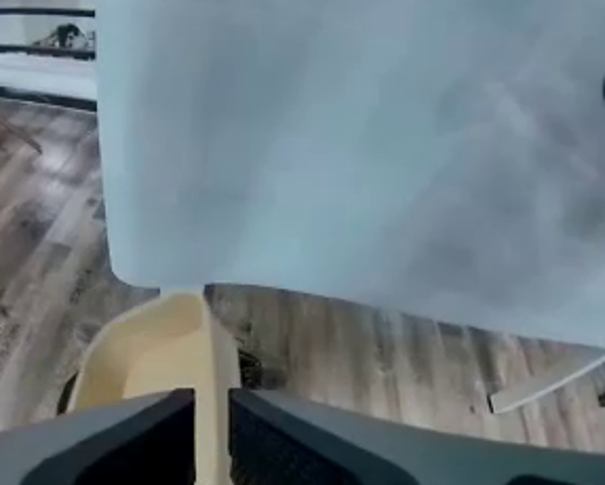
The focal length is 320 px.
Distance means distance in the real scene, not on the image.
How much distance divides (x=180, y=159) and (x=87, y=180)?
0.906 metres

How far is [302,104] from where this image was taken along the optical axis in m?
0.163

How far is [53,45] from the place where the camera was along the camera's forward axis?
968 mm

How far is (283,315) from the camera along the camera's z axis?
0.828 metres

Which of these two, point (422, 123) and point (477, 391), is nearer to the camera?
point (422, 123)

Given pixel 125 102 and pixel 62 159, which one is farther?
pixel 62 159

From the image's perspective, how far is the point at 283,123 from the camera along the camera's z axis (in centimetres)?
17.0

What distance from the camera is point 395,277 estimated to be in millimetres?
287

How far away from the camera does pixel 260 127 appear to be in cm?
17.0

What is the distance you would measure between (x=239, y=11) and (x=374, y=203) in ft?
0.472

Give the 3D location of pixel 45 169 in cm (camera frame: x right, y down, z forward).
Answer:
(-82.1, -24.5, 79.8)

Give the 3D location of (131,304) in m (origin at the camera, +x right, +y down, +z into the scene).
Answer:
(-0.388, 0.150, 0.657)

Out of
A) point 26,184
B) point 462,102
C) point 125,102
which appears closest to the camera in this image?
point 125,102

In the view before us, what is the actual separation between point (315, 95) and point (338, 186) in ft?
0.209

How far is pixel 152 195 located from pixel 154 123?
0.169 feet

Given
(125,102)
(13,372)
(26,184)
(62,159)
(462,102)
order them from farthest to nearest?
(62,159) → (26,184) → (13,372) → (462,102) → (125,102)

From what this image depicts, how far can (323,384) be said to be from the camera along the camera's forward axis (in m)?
0.750

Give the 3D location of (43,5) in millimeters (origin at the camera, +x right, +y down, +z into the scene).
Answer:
(-998, -1017, 834)

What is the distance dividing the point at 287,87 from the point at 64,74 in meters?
1.530

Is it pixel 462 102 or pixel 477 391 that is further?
pixel 477 391

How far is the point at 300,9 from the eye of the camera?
0.128 metres

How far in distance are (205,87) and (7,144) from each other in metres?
1.218

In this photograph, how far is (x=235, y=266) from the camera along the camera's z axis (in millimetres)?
255
